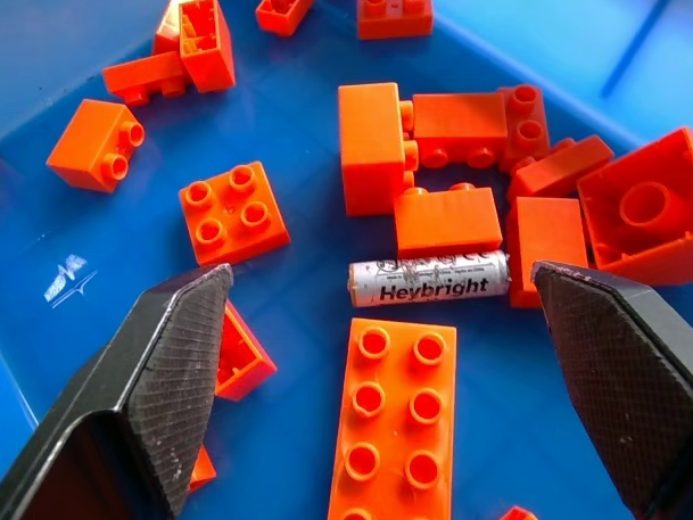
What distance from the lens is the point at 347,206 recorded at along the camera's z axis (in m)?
0.157

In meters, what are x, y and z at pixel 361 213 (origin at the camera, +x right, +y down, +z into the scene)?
(0.005, -0.017, 0.160)

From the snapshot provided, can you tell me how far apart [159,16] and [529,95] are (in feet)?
0.556

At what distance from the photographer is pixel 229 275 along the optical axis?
102 mm

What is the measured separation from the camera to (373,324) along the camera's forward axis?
132 mm

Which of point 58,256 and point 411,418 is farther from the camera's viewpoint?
point 58,256

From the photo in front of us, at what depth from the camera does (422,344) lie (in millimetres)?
128

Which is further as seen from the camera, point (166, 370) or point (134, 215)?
point (134, 215)

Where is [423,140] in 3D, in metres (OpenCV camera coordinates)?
(0.027, -0.041, 0.155)

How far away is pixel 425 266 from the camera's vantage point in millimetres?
140

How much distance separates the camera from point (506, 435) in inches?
5.06

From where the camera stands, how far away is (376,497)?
0.113 meters

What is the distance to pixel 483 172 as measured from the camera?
0.166 m

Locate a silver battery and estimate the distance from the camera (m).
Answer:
(429, 279), 0.139 m

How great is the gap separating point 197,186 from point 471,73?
0.119 meters

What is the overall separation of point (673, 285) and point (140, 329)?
141mm

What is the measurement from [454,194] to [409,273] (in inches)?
1.22

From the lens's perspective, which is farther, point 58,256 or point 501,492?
point 58,256
